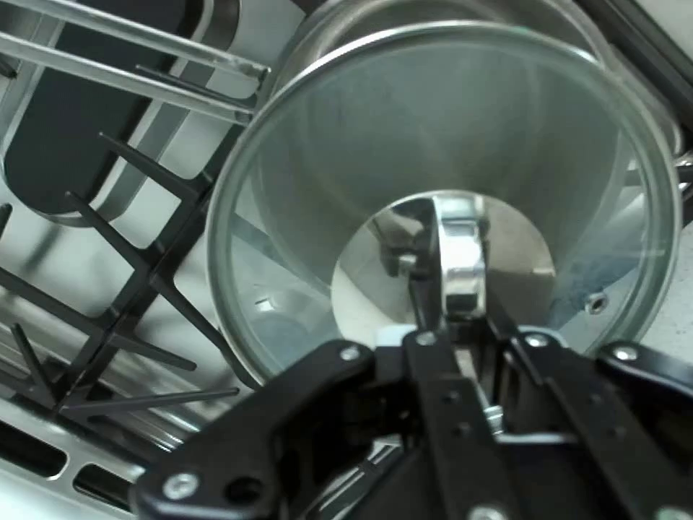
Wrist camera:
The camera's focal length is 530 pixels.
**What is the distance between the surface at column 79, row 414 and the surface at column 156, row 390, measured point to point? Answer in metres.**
0.07

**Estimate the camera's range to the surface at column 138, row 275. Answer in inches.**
16

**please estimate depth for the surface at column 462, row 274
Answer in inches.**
6

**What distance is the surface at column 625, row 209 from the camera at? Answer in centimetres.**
19

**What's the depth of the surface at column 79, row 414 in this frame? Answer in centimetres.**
46

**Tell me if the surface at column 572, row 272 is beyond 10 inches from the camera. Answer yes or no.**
No

